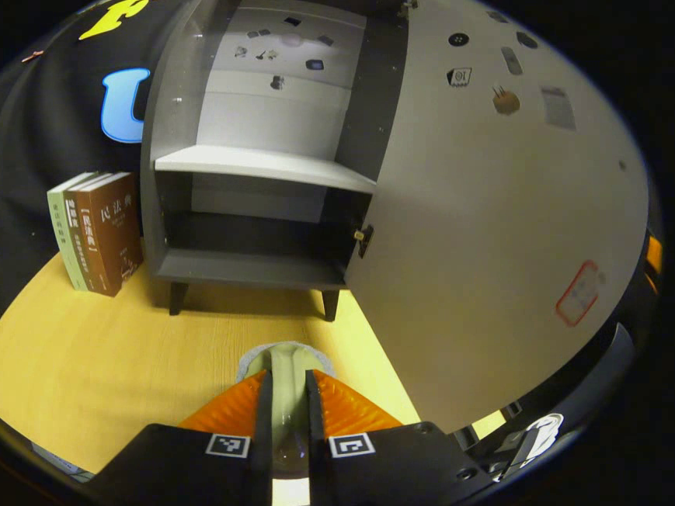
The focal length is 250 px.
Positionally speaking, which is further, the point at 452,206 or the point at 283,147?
the point at 283,147

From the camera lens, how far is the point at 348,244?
1.548ft

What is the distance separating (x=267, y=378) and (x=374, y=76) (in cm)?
60.0

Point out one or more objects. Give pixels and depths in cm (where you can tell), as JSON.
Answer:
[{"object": "grey cabinet", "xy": [258, 162]}, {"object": "wooden table", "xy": [118, 354], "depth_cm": 26.3}]

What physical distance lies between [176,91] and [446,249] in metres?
0.453

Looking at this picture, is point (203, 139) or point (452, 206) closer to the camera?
point (452, 206)

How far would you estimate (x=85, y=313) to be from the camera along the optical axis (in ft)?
0.945

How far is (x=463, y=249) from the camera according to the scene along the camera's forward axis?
235 millimetres

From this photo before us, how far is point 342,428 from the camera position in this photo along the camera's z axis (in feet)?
0.251

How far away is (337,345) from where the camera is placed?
464 mm

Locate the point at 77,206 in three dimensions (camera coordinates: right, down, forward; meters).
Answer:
(-0.450, -0.101, 0.248)

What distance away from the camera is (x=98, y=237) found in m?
0.298

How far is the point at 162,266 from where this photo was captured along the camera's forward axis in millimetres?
334

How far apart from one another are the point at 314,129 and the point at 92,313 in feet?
2.312

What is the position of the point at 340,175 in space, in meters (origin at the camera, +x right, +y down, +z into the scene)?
(0.009, -0.145, 0.392)

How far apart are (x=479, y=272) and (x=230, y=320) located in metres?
0.429

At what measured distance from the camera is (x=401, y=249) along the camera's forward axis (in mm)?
325

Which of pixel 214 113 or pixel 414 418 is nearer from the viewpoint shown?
pixel 414 418
